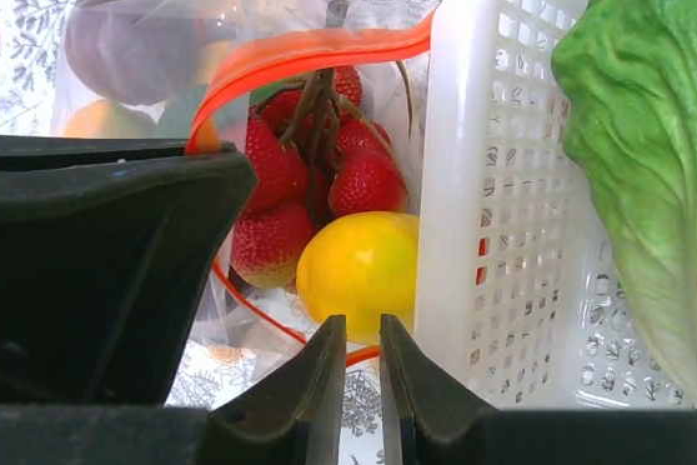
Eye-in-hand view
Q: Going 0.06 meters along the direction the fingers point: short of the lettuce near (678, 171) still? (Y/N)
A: N
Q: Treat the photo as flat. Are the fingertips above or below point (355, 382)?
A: above
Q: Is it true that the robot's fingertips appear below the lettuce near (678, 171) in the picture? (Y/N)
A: Y
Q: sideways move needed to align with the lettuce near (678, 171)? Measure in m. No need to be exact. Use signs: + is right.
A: 0.09
